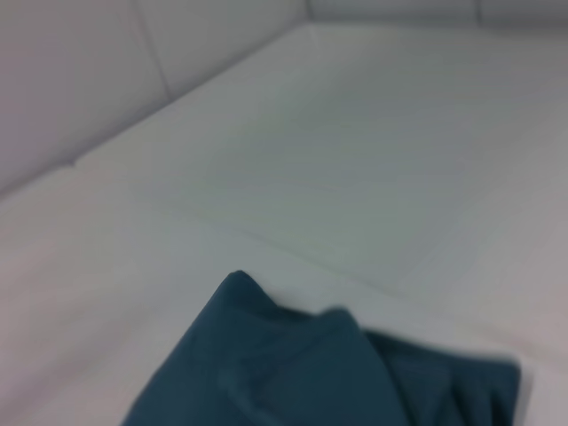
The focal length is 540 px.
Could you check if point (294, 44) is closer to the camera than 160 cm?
Yes.
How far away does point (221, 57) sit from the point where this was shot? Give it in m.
Close to 0.995 m.
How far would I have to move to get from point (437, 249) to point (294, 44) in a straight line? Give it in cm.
About 66.2 cm apart.
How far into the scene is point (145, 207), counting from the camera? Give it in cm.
About 66.1 cm from the camera.
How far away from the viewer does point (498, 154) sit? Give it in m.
Depth: 0.608 m.
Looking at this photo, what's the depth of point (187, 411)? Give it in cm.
Somewhere near 39.3 cm.
